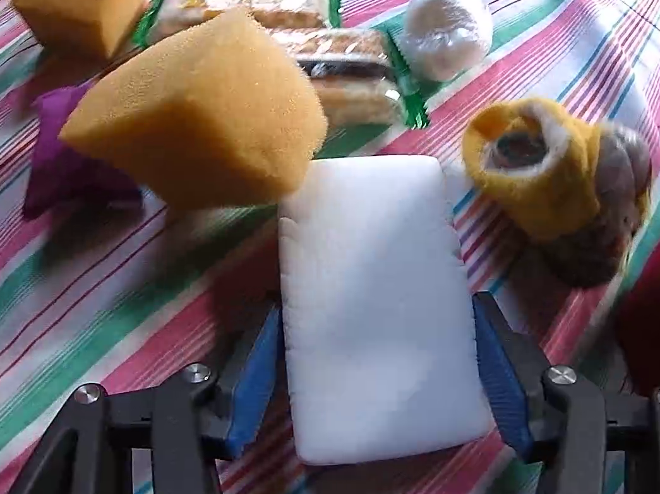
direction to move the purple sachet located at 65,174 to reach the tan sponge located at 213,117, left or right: right
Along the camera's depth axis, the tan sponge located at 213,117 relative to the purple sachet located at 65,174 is closer.
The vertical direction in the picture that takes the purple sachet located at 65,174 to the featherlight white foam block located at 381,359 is down.
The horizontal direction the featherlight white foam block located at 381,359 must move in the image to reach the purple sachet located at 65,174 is left.
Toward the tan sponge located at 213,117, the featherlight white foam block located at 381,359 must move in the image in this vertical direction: up.
